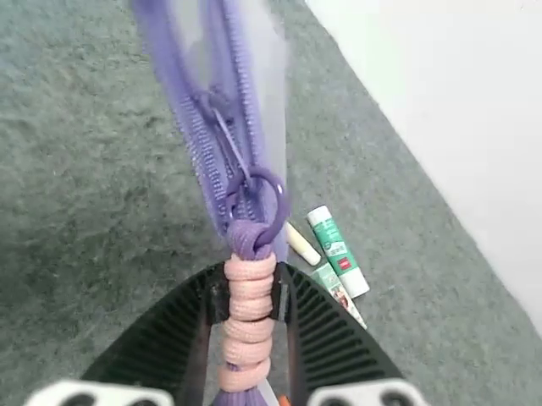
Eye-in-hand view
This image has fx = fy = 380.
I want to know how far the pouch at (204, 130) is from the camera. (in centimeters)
Depth: 13.0 cm.
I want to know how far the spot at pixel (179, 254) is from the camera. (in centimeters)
Depth: 26.5 cm.
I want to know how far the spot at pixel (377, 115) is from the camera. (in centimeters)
Depth: 49.8 cm.
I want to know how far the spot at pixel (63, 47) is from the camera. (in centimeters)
Depth: 29.3 cm.
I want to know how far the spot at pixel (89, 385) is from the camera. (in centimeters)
Depth: 6.9 cm.
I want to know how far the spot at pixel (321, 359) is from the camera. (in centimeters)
Depth: 8.6 cm.
